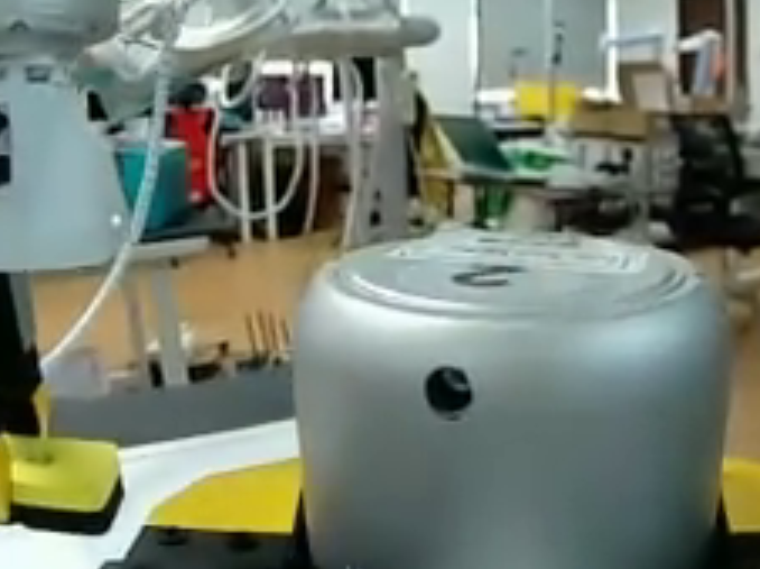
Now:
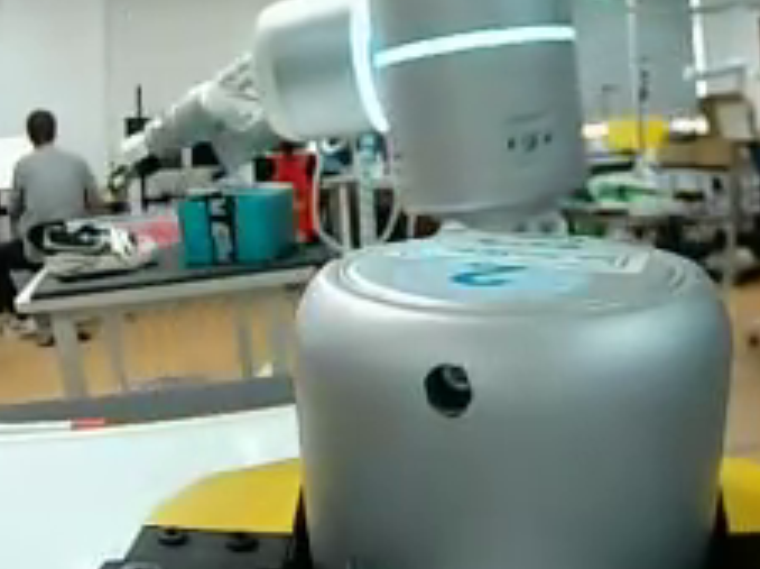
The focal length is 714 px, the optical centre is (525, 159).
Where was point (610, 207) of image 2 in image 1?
[526, 176]
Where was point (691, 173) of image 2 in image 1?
[602, 143]
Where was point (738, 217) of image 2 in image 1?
[651, 190]
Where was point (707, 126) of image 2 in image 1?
[621, 95]
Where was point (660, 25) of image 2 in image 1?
out of view
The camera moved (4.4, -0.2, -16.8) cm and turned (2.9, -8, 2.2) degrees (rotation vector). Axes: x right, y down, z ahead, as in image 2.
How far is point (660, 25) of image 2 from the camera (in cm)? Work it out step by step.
In image 1: out of view, so can't triangulate
Depth by eye ≈ 526.4 cm
